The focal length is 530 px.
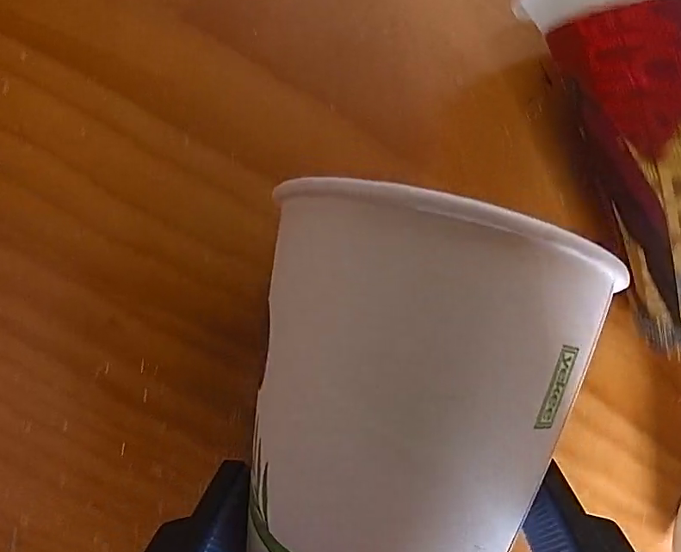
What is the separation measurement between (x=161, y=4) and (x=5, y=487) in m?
0.137

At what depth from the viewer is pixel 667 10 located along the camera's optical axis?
9.7 cm

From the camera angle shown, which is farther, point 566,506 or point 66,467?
point 66,467

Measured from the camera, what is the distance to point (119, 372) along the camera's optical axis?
123mm

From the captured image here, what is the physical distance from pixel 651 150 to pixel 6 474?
18.7cm

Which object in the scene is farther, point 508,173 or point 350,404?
point 508,173

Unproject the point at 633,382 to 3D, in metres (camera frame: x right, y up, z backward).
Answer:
(0.105, -0.036, -0.167)

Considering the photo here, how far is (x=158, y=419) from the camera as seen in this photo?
0.125m

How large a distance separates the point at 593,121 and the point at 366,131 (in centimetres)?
6.4

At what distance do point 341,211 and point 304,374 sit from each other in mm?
26

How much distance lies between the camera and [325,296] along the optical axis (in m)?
0.079

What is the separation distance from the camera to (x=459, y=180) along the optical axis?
151 millimetres

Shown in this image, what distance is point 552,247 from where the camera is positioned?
0.232 ft

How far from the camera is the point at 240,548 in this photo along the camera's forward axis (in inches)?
3.78

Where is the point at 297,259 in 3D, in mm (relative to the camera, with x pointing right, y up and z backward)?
(-7, 3, -84)

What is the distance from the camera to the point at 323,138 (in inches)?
5.53

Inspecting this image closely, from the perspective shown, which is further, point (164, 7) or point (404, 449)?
point (164, 7)
